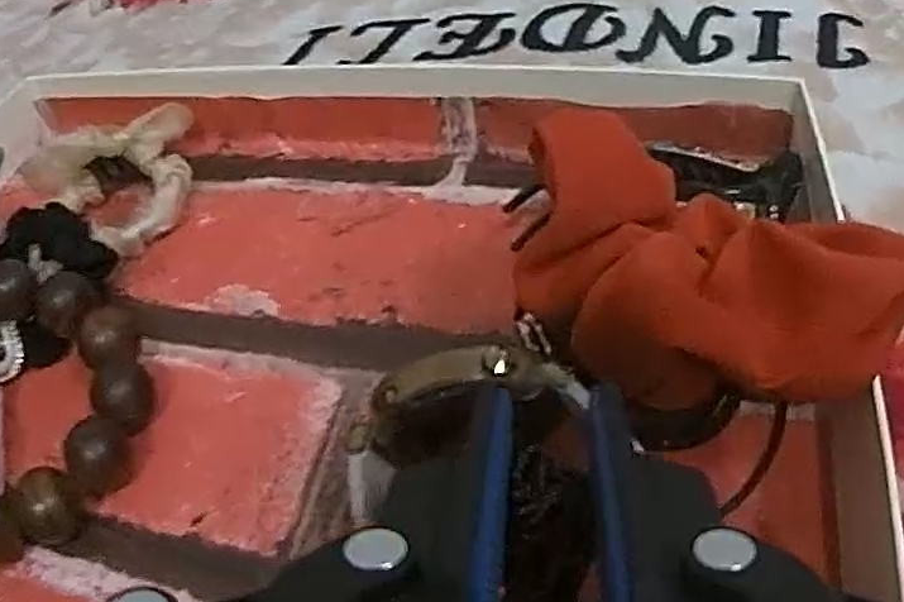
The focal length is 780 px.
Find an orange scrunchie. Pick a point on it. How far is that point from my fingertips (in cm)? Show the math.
Where the fingertips would meet: at (551, 412), depth ~ 12.9 cm
Orange scrunchie: at (671, 301), depth ~ 13.7 cm
Ahead = object depth - fingertip depth = 13.7 - 12.9 = 0.8 cm
Right of the fingertips ~ 2.2 cm
Down from the fingertips ~ -1.8 cm
Straight-line distance = sqrt(ahead**2 + right**2 + down**2) = sqrt(0.8**2 + 2.2**2 + (-1.8)**2) = 3.0 cm
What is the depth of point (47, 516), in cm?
14.8
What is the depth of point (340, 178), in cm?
27.3
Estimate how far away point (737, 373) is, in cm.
13.5
